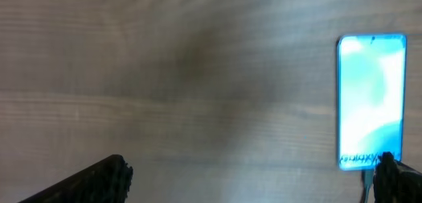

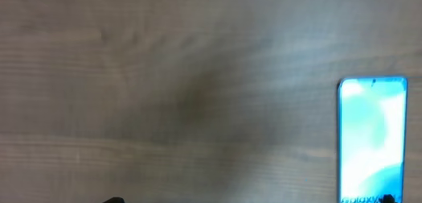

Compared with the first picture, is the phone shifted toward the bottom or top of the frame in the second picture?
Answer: bottom
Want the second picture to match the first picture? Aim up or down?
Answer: down
